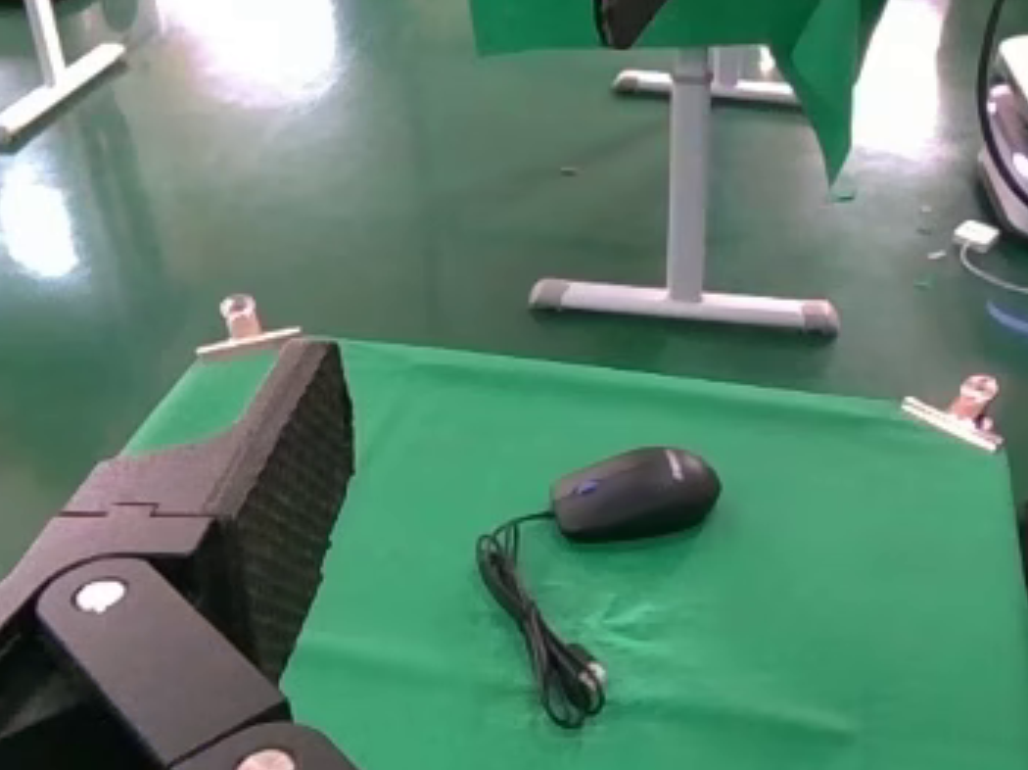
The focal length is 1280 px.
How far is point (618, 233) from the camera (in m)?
2.354
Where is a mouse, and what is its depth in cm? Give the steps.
Location: (638, 495)
Edges: (554, 504), (718, 483)
Span in pixels = sqrt((718 - 554)^2 + (504 - 483)^2) = 165 px
True span: about 10.1 cm
Distance = focal length * true span / span in pixels = 1280 * 10.1 / 165 = 78.4 cm
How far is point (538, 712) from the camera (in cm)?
66.3
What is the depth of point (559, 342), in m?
2.058
